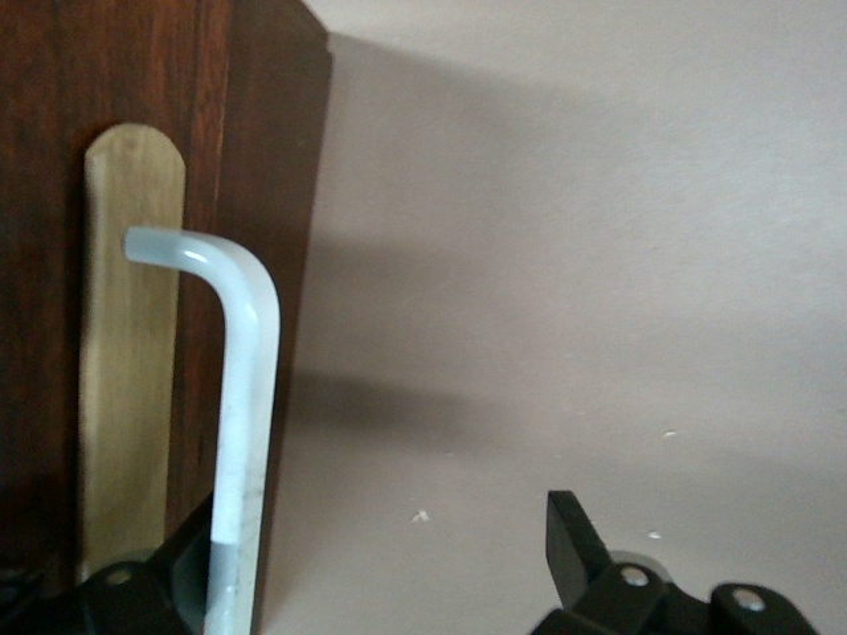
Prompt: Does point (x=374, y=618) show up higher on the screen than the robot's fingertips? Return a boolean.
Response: False

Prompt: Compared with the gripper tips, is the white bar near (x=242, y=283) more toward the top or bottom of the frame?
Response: Top

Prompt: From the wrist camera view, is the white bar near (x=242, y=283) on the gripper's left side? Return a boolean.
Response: True

